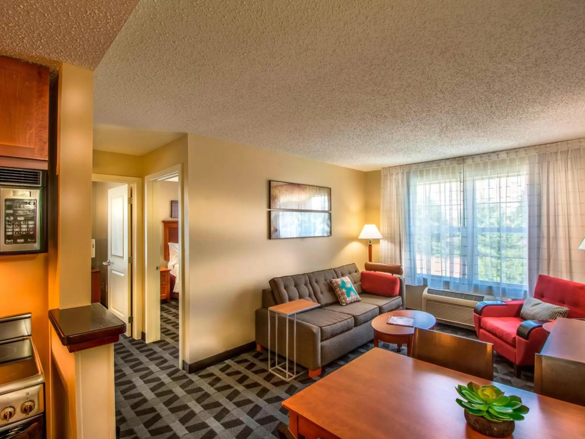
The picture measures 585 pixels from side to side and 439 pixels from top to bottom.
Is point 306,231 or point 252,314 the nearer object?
point 252,314

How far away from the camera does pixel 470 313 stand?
4017 millimetres

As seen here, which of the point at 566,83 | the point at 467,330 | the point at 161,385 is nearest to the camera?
the point at 566,83

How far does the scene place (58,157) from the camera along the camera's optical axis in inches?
62.8

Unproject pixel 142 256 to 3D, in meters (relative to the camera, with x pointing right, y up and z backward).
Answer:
(-1.98, -0.49, -3.86)

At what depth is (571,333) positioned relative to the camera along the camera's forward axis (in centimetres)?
203

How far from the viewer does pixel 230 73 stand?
1.89m

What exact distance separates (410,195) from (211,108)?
359cm

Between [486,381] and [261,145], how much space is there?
3127 mm

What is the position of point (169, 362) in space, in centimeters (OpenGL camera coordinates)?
(-137, -160, -327)

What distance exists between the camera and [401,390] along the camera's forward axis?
52.7 inches

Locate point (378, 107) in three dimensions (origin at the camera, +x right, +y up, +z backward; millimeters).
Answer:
(732, 959, -2462)

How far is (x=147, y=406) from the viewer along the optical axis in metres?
2.49

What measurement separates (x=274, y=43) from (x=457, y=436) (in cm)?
195

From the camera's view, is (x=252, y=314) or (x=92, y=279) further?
(x=92, y=279)

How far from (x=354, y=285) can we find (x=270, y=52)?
3.64m

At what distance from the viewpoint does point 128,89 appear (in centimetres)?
210

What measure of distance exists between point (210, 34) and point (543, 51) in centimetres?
188

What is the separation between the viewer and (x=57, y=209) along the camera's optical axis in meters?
1.59

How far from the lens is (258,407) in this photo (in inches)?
95.8

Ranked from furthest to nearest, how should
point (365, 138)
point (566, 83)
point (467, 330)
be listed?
point (467, 330)
point (365, 138)
point (566, 83)

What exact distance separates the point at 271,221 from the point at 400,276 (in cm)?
226

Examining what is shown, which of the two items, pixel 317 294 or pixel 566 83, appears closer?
pixel 566 83
